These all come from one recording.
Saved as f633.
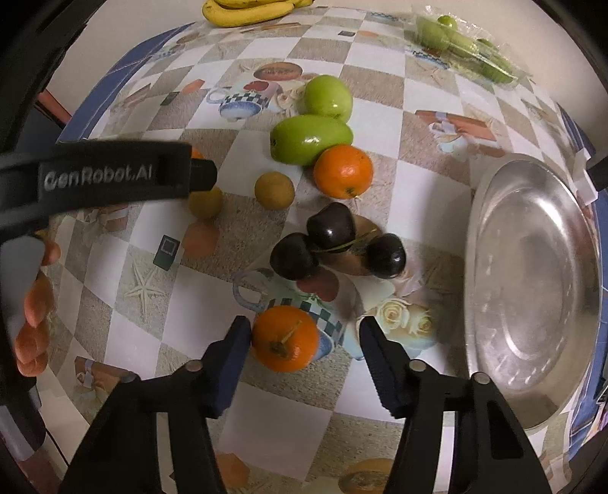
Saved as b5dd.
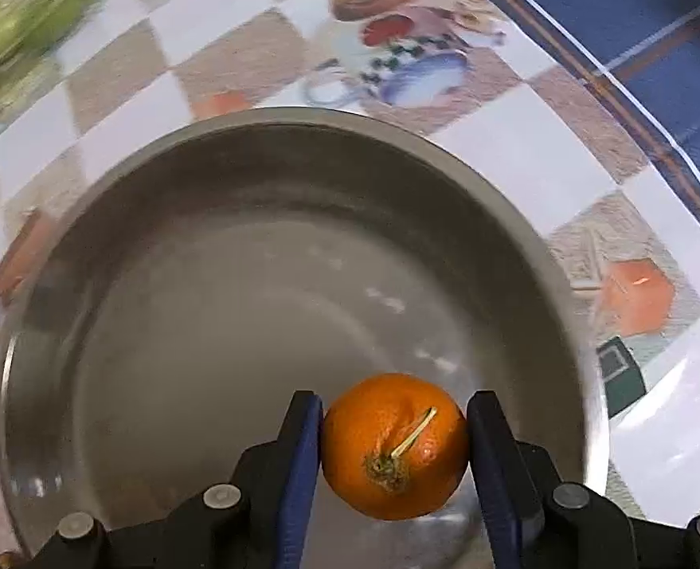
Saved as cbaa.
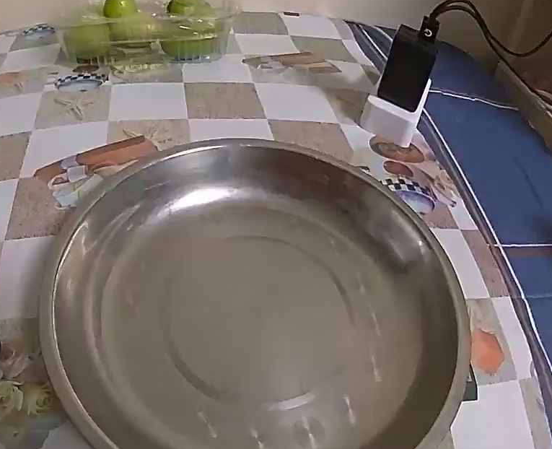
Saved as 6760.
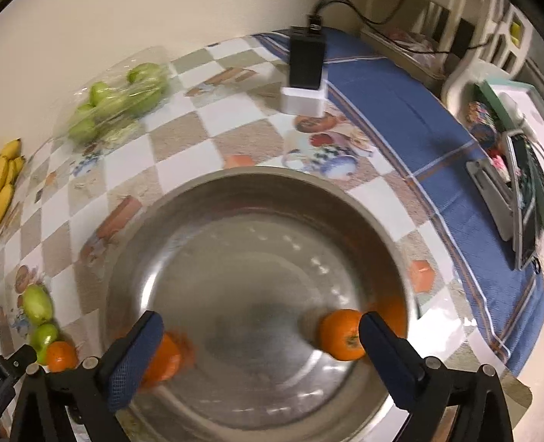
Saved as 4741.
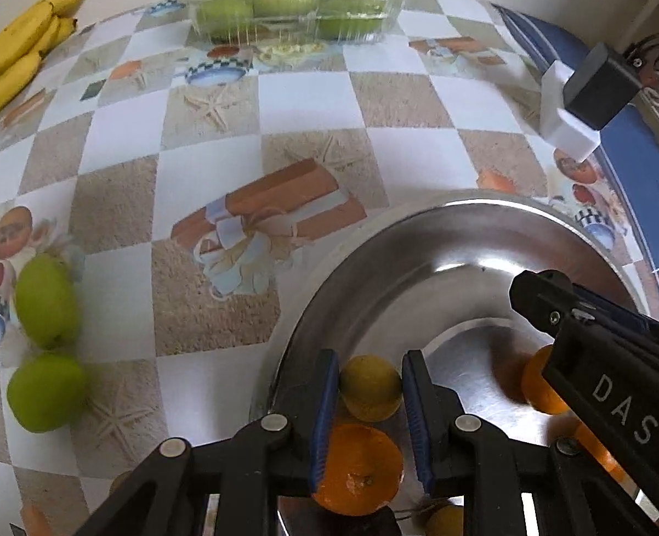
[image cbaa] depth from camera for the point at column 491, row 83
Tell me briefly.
Around 0.569 meters.
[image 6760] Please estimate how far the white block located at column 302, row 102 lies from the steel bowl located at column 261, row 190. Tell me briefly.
My estimate is 0.124 meters.
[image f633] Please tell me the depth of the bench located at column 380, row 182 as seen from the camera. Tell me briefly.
It's roughly 0.155 meters from the lens.
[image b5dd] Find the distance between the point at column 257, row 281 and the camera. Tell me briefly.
It's roughly 0.193 meters from the lens.
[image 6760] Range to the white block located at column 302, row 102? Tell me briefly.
Close to 0.235 meters.
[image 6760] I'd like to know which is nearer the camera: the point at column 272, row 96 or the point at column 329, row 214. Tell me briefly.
Closer: the point at column 329, row 214
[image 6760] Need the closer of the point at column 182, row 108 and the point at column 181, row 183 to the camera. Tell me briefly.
The point at column 181, row 183, it seems.
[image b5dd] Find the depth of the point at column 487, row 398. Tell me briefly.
Its depth is about 0.112 meters.
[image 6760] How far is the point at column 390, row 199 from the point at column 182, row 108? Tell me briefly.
About 0.267 meters, straight-line.
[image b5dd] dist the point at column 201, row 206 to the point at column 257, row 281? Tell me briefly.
Close to 0.041 meters.
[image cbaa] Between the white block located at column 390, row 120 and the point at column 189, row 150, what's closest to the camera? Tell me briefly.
It looks like the point at column 189, row 150 is nearer.
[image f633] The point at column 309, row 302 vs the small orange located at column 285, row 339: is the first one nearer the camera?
nope
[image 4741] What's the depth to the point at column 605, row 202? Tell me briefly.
About 0.208 meters.
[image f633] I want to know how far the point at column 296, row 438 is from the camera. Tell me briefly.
0.125 meters from the camera.
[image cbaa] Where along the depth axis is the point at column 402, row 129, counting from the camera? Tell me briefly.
Its depth is about 0.385 meters.
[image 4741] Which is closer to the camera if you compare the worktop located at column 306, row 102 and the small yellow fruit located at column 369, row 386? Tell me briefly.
The nearer one is the small yellow fruit.
